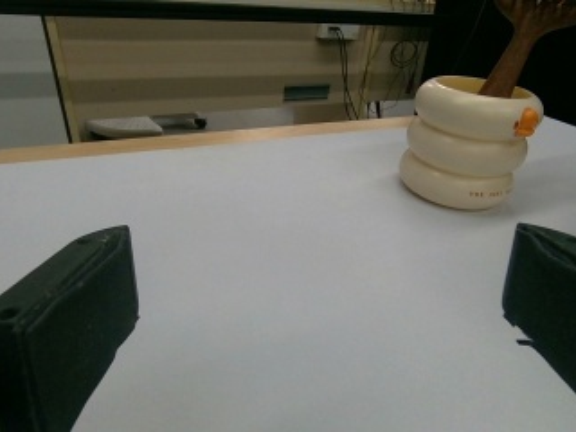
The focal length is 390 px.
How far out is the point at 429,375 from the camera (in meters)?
0.199

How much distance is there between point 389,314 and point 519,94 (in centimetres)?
23.7

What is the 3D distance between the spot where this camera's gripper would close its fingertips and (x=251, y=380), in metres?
0.105

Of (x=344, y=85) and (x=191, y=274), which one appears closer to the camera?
(x=191, y=274)

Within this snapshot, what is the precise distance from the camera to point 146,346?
7.81 inches

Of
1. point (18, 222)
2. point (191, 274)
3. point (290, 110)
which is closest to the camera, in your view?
point (191, 274)

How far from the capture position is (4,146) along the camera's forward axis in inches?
47.13

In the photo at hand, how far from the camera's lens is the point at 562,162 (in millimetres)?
475

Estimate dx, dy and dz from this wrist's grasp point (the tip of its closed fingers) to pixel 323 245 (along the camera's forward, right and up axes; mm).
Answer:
(174, 19, -14)

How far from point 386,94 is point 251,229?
1648 mm

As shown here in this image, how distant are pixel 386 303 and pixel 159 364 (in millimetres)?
135

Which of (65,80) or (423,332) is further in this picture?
(65,80)

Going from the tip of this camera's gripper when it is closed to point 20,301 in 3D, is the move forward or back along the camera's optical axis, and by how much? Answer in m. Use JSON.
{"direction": "back", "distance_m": 0.054}

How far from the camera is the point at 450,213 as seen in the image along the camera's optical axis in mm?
346

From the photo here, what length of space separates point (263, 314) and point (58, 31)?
129.1cm

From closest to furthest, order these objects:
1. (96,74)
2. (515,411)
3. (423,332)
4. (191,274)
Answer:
(515,411)
(423,332)
(191,274)
(96,74)

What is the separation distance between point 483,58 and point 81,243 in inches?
56.51

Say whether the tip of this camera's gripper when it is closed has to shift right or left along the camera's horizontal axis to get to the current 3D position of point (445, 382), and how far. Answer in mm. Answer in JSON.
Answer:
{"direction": "right", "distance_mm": 72}

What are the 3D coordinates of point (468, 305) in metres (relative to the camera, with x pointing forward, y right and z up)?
(0.245, 0.112, -0.056)

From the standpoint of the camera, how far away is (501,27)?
46.28 inches

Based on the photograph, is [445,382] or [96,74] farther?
[96,74]

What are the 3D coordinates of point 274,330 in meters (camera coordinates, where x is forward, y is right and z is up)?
(0.215, -0.008, -0.063)

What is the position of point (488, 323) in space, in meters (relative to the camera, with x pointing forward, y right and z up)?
(0.234, 0.119, -0.064)

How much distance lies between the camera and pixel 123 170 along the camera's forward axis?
36.5 centimetres

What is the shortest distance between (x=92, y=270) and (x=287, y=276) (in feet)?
0.620

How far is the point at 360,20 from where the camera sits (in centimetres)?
124.5

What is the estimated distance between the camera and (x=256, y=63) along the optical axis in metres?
1.483
